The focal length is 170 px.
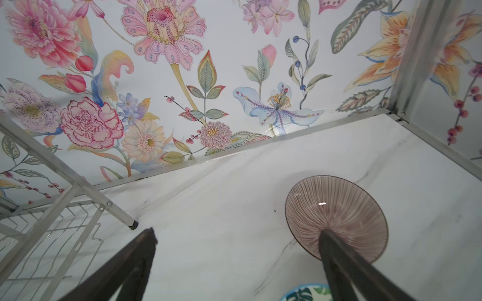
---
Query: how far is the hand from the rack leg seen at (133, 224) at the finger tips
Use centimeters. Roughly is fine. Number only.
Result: 36
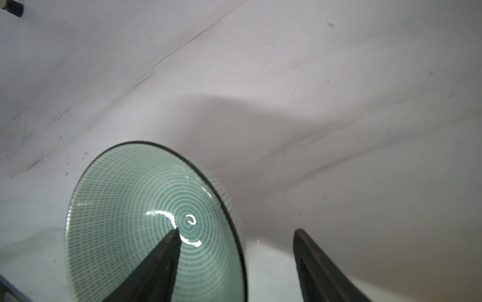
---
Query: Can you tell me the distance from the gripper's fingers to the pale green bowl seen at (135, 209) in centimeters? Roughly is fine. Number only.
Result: 8
